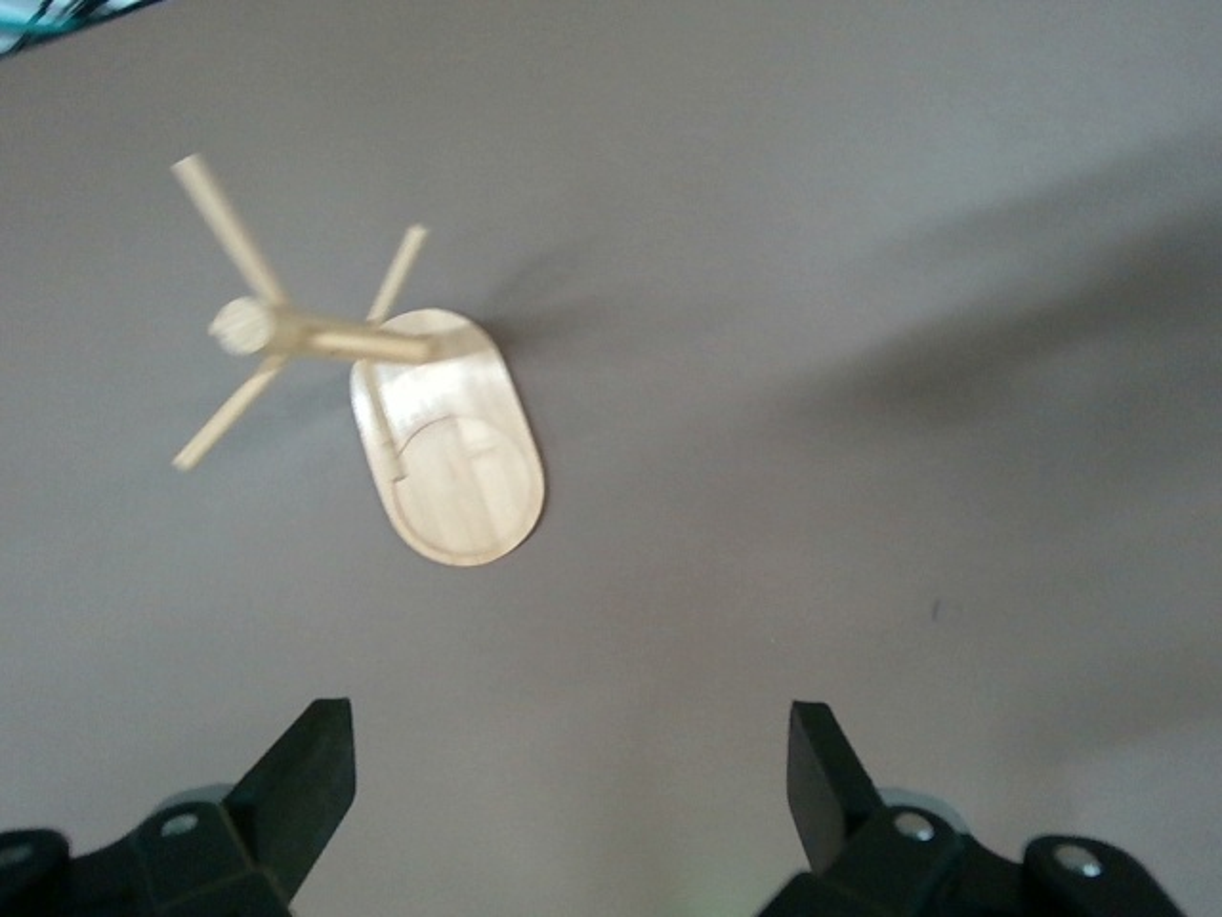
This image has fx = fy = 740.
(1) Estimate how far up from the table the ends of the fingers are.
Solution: 0.473 m.
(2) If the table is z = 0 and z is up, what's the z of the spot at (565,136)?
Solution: 0.000 m.
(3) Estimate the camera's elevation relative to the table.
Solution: 0.629 m.
